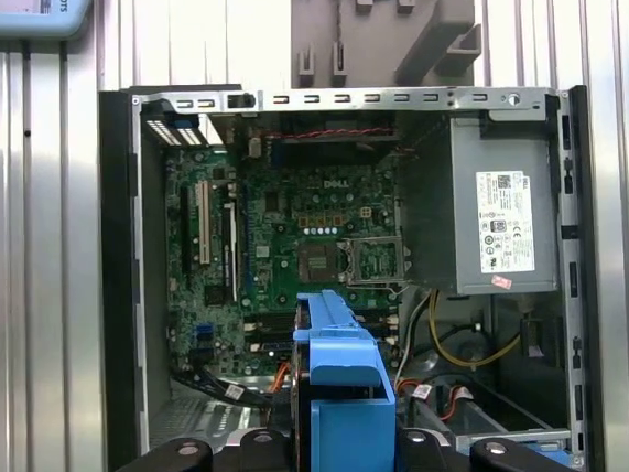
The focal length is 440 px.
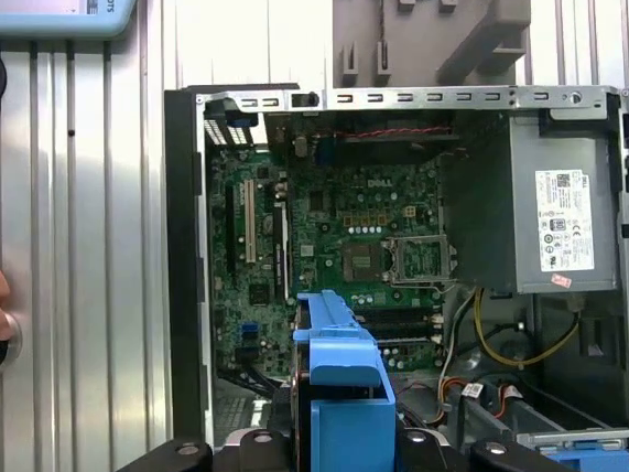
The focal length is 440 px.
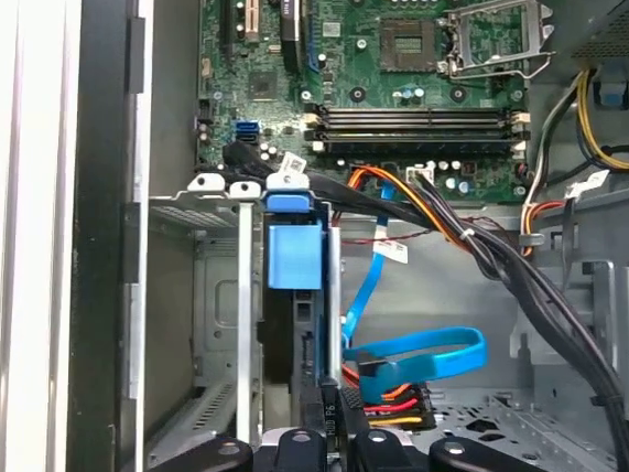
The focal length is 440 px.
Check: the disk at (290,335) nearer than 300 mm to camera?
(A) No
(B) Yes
(B) Yes
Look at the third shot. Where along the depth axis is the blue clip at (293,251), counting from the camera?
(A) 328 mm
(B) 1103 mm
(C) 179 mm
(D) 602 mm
(C) 179 mm
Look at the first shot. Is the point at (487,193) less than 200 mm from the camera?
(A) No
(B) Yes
(A) No
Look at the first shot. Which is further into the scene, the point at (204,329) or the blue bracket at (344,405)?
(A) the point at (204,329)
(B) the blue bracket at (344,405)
(A) the point at (204,329)
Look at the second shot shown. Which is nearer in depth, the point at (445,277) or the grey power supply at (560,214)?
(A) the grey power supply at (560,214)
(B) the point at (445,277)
(A) the grey power supply at (560,214)
